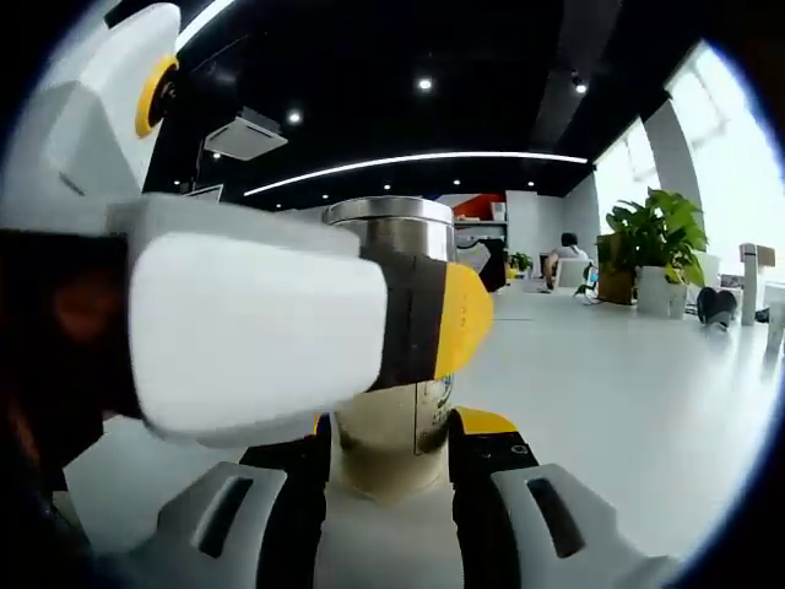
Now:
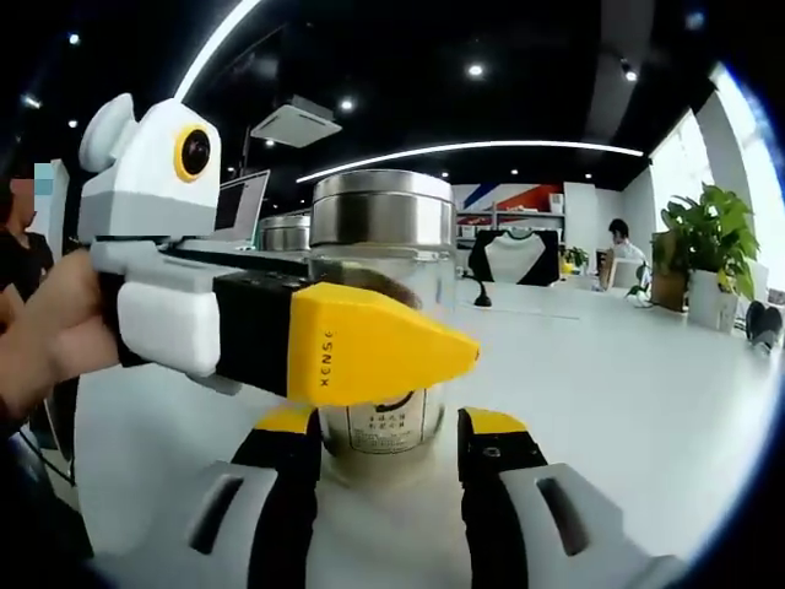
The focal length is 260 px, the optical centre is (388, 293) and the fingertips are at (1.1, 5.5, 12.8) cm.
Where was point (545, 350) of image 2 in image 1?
[509, 350]
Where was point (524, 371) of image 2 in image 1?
[496, 370]
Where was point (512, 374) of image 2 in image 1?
[486, 375]
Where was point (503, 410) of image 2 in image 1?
[492, 410]
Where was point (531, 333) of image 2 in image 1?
[494, 336]
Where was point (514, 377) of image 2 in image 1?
[489, 376]
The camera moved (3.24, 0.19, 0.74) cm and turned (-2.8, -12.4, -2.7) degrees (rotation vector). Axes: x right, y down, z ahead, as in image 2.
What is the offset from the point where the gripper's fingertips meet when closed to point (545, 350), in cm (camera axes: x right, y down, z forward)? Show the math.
In image 1: (509, 350)
Lens distortion: too large to triangulate
Depth: about 25.4 cm
Right of the camera: about 18.0 cm
Down from the camera: about 6.5 cm
From the fingertips = (right, down, depth) - fingertips = (18.0, 6.5, 25.4) - (1.1, 5.5, 12.8) = (16.9, 1.0, 12.6) cm
Between the fingers? no
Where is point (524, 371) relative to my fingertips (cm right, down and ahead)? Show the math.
In image 1: (496, 370)
Lens distortion: too large to triangulate
Depth: about 20.6 cm
Right of the camera: about 12.4 cm
Down from the camera: about 7.0 cm
From the fingertips = (right, down, depth) - fingertips = (12.4, 7.0, 20.6) - (1.1, 5.5, 12.8) = (11.3, 1.5, 7.8) cm
Between the fingers? no
